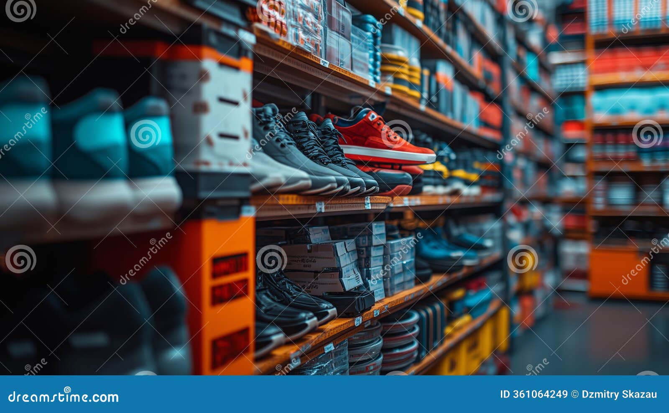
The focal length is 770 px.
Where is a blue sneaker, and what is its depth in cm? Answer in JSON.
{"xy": [92, 159], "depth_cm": 91.4}
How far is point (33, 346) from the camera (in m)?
0.948
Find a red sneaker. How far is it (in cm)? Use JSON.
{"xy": [377, 139], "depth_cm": 155.8}
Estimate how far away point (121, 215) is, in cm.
92.6
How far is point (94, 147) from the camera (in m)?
0.915
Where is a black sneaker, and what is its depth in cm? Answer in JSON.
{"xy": [168, 321], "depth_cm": 98.7}
